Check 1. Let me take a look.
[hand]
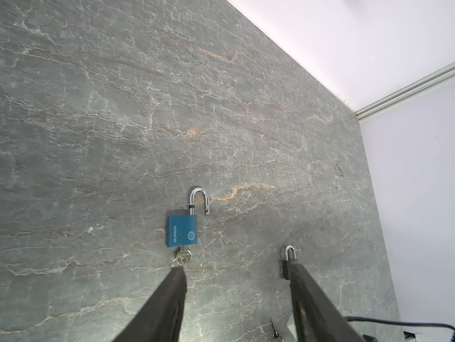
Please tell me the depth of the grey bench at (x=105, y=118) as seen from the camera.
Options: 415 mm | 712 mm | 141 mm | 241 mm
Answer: 241 mm
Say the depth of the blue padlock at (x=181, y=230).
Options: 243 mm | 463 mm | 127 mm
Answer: 243 mm
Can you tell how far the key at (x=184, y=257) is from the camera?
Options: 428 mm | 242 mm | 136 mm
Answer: 242 mm
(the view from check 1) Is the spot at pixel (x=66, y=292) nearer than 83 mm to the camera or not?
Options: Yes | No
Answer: No
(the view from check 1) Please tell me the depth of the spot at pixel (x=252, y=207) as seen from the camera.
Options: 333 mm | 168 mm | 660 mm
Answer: 333 mm
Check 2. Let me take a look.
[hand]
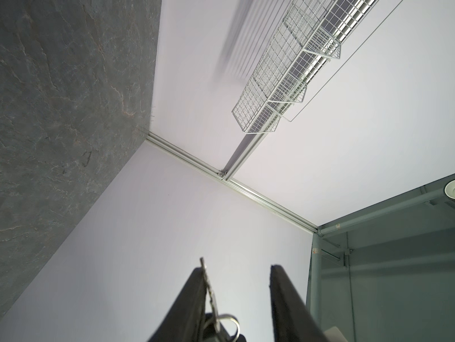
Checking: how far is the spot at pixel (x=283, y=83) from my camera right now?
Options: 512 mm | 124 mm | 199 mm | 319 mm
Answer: 512 mm
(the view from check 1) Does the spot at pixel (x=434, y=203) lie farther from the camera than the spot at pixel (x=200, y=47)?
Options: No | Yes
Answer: Yes
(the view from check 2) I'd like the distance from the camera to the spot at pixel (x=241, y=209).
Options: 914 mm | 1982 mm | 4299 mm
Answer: 914 mm
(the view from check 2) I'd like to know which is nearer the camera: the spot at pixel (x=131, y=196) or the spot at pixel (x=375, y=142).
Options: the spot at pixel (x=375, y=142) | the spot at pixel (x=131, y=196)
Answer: the spot at pixel (x=375, y=142)
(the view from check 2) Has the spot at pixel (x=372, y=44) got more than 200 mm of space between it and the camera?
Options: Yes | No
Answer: Yes
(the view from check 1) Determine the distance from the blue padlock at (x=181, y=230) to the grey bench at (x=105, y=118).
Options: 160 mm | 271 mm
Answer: 160 mm
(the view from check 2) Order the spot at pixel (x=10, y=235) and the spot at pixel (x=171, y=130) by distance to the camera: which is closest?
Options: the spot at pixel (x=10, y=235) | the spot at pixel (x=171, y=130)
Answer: the spot at pixel (x=10, y=235)
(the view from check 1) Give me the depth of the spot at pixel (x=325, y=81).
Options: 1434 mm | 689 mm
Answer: 689 mm
